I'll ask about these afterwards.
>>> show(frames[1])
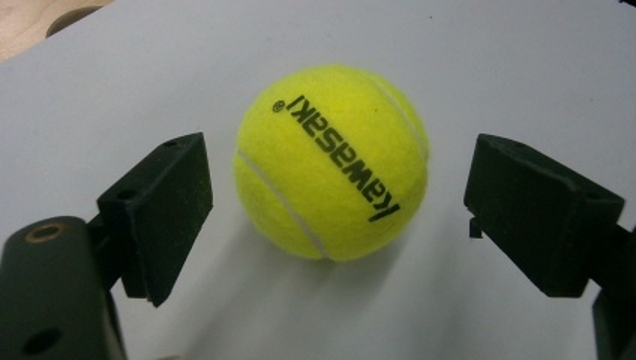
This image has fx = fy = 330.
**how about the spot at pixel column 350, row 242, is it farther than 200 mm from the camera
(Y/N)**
N

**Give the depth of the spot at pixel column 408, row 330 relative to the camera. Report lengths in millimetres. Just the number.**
124

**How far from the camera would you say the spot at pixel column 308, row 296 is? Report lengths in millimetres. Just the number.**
126

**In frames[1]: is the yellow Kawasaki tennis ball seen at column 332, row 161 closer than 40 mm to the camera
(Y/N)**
N

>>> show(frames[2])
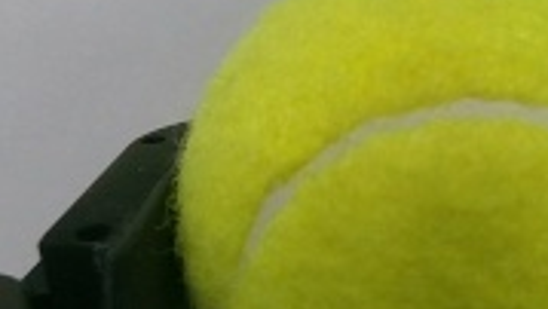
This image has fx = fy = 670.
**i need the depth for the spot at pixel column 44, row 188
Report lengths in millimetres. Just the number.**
145

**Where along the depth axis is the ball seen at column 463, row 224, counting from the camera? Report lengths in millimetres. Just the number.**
64

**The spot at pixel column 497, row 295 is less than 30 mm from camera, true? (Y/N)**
N

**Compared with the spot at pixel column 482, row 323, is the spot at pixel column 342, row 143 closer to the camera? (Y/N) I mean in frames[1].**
Y

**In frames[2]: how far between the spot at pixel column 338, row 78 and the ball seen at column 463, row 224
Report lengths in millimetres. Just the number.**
20

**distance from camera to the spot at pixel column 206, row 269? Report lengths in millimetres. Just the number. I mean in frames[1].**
127

